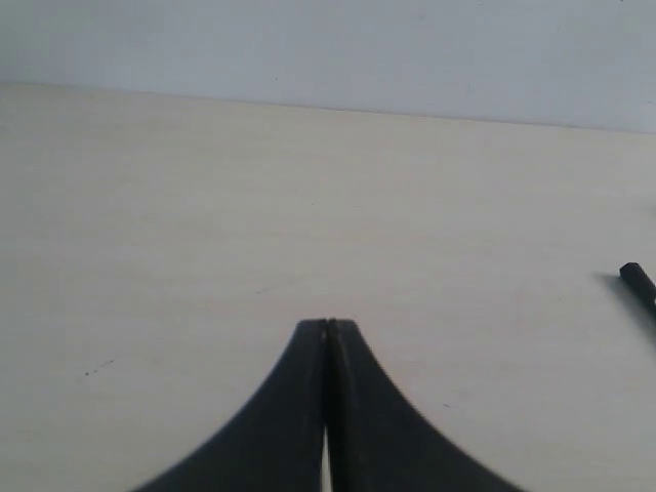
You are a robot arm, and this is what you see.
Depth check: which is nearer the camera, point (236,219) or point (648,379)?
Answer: point (648,379)
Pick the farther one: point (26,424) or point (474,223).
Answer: point (474,223)
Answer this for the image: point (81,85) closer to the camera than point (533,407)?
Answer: no
